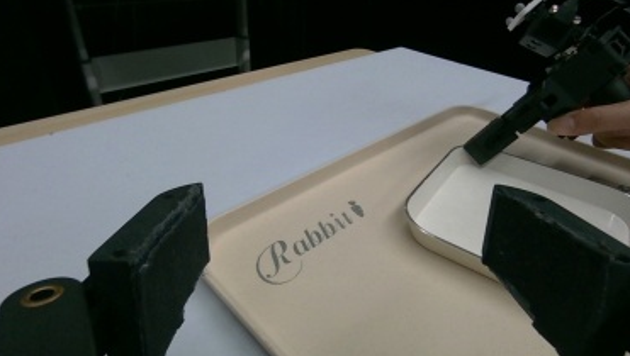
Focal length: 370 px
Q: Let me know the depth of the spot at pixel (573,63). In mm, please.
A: 274 mm
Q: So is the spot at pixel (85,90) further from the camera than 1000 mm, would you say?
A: yes
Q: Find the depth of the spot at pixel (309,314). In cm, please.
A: 20.8 cm
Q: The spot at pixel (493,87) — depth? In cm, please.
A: 54.6 cm
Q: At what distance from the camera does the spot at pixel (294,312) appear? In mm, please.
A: 209 mm
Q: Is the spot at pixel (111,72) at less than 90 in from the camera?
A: yes
